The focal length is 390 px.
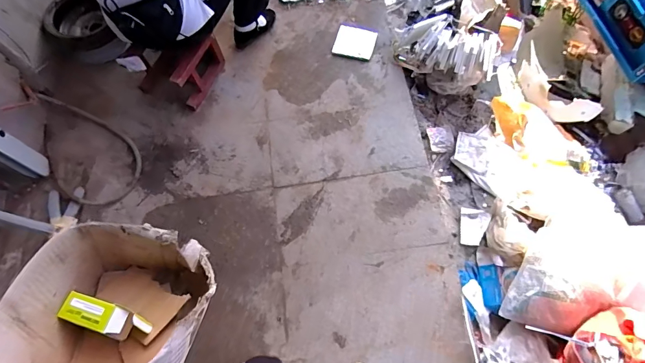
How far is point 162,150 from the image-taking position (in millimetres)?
1488

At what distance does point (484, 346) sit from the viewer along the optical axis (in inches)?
47.26

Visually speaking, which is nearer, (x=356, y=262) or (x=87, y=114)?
(x=356, y=262)

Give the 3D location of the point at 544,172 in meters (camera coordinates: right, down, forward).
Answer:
(0.890, -0.035, 1.546)

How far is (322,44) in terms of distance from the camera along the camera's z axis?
1657 mm

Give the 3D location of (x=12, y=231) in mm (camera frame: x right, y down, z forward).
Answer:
(-1094, 175, 1361)

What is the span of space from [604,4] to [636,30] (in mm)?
216

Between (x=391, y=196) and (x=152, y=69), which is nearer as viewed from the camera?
(x=391, y=196)

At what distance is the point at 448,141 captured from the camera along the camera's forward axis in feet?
5.017

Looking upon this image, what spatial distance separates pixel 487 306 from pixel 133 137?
1434 millimetres

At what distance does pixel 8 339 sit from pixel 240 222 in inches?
30.84

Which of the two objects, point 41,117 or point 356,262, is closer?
point 356,262

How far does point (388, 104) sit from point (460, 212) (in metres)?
0.497

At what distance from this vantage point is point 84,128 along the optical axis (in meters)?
1.517

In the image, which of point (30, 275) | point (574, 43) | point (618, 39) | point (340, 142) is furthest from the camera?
point (574, 43)

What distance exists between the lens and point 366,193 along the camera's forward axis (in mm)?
1395

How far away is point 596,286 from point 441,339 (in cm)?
47.4

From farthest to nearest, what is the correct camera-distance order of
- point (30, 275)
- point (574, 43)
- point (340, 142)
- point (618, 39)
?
point (574, 43) → point (618, 39) → point (340, 142) → point (30, 275)

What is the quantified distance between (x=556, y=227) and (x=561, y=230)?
0.019m

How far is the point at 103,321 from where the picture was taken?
73.3cm

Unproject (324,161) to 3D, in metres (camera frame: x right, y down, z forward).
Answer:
(0.006, -0.077, 1.450)

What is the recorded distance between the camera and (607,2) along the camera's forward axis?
1.652 metres

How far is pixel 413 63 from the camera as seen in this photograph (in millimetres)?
1652
